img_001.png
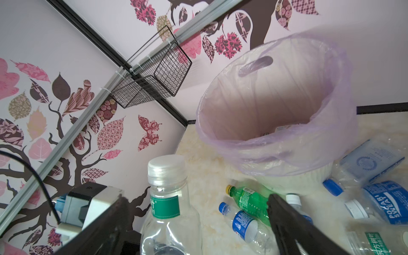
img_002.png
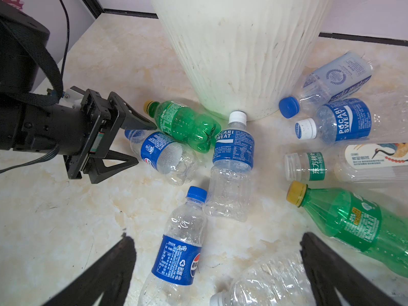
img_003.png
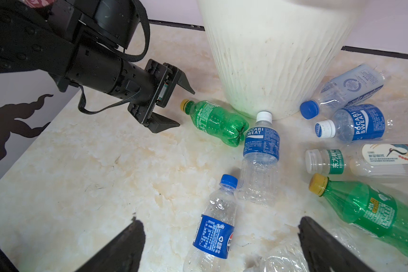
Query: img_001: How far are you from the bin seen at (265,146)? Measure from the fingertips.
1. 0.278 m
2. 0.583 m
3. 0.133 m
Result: 3
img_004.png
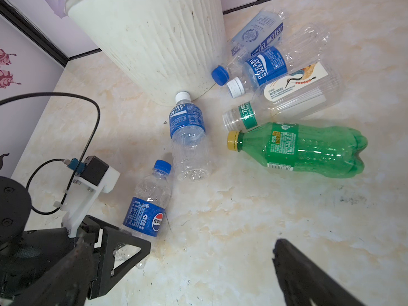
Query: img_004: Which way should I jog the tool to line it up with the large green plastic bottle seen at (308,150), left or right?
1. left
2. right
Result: 2
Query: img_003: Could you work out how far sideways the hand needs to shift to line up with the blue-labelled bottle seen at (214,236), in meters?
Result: left: 0.008 m
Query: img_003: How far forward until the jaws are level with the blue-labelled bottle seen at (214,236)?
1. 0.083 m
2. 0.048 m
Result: 1
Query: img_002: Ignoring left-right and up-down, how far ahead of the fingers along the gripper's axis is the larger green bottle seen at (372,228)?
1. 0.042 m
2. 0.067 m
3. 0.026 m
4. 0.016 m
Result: 2
